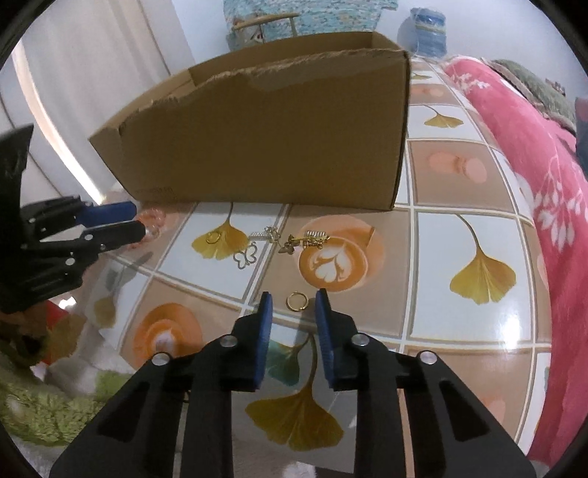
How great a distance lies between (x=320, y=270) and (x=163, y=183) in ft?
0.566

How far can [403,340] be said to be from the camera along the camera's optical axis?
4.14 inches

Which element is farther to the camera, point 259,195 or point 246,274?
point 259,195

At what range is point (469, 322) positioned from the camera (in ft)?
0.313

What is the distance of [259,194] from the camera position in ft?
0.588

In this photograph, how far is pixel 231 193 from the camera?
18.6 centimetres

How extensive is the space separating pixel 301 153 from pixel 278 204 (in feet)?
0.187

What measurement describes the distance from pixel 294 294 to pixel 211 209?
0.379 ft

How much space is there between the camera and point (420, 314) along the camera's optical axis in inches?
4.35

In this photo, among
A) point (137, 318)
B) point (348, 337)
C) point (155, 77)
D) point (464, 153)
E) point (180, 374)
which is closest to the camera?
point (180, 374)

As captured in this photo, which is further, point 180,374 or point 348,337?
point 348,337

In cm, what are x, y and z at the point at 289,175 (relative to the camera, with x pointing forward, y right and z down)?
(15.4, -0.3, -4.4)

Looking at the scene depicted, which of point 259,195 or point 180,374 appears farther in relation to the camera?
point 259,195

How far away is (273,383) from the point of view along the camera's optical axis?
0.347ft

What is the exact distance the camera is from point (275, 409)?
97 millimetres

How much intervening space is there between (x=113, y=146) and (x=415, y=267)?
275mm

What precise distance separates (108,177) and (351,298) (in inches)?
56.01

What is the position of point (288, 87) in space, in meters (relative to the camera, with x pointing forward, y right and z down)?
(0.099, -0.003, -0.078)

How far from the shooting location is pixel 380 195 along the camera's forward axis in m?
0.148

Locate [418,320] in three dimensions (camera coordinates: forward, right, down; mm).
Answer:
(109, 71, 46)

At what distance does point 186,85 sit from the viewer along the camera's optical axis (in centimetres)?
27.8

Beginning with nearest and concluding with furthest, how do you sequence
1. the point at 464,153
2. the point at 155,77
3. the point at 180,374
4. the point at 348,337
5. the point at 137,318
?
1. the point at 180,374
2. the point at 348,337
3. the point at 137,318
4. the point at 464,153
5. the point at 155,77

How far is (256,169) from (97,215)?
0.479ft
